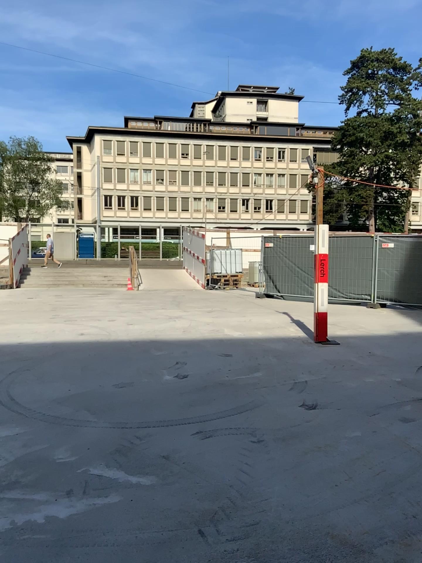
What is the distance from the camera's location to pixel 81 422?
417 centimetres

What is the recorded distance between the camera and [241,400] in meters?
4.77

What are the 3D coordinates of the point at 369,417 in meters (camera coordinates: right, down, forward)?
(1.48, 1.33, 4.35)

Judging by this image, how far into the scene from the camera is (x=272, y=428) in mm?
4105

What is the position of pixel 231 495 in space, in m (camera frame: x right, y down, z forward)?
(0.13, 1.42, 3.02)

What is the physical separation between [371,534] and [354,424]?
1639mm

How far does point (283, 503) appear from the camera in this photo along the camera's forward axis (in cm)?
291

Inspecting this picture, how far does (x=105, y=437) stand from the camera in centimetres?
388

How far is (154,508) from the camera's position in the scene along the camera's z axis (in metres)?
2.85

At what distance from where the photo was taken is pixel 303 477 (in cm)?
324

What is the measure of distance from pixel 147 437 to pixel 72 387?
4.70 ft

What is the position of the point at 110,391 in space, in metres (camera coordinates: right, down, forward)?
(-1.05, 1.21, 4.88)

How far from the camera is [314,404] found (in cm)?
468

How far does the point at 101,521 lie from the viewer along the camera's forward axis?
270cm
